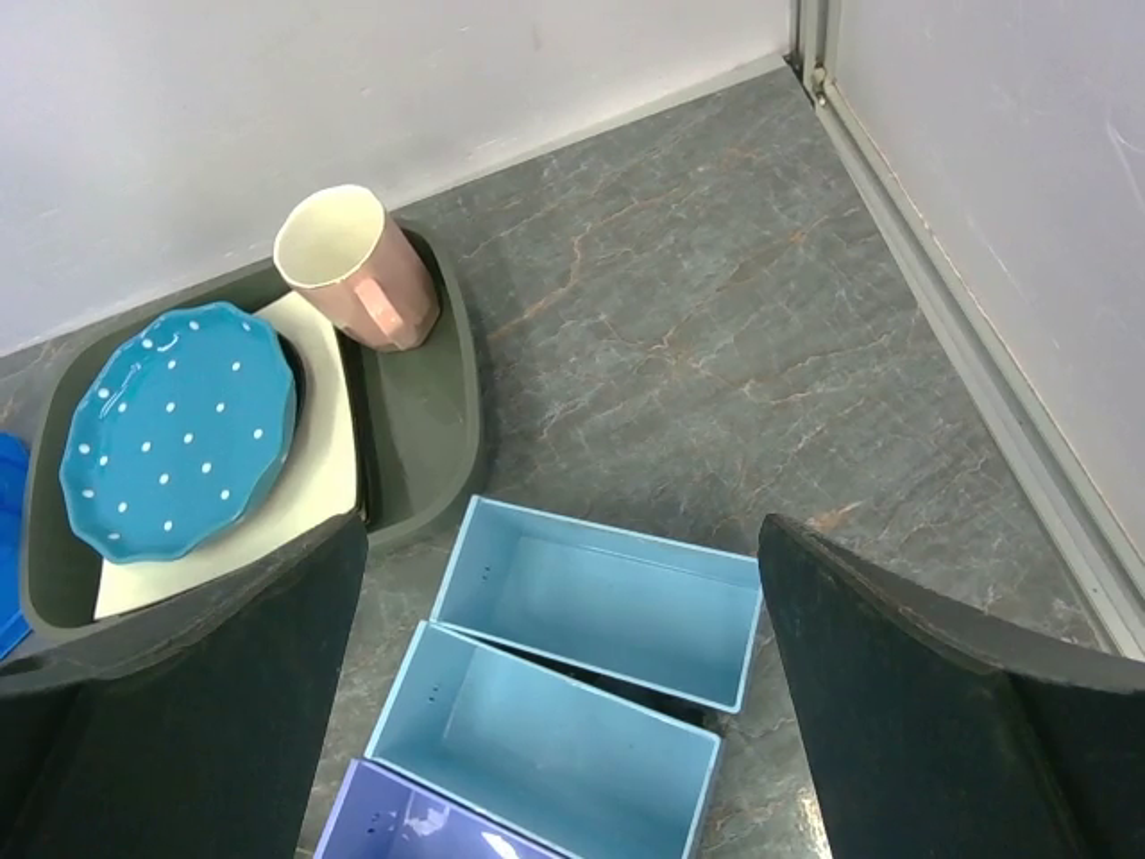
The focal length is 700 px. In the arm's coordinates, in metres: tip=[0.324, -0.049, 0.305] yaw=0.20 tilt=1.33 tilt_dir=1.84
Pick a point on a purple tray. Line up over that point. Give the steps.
Purple tray: pixel (383, 818)
Going straight down, the gripper lands at: (699, 680)
Gap right in the image ~ -0.179 m
Gap up in the image ~ -0.069 m
Image right, in the arm's axes = (cos(yaw), sin(yaw)) = (cos(0.20), sin(0.20)) = (0.980, 0.199)
Image up, in the arm's axes = (-sin(yaw), cos(yaw)) = (-0.199, 0.980)
Move = gap right * image right + gap up * image up = -0.179 * (0.980, 0.199) + (-0.069) * (-0.199, 0.980) = (-0.162, -0.103) m
Goal = tip + move = (0.324, -0.049) + (-0.162, -0.103) = (0.162, -0.152) m
Length of the move = sqrt((-0.162)**2 + (-0.103)**2) = 0.192 m
Lined up to begin with (within 0.02 m)? 0.192 >= 0.02, so no
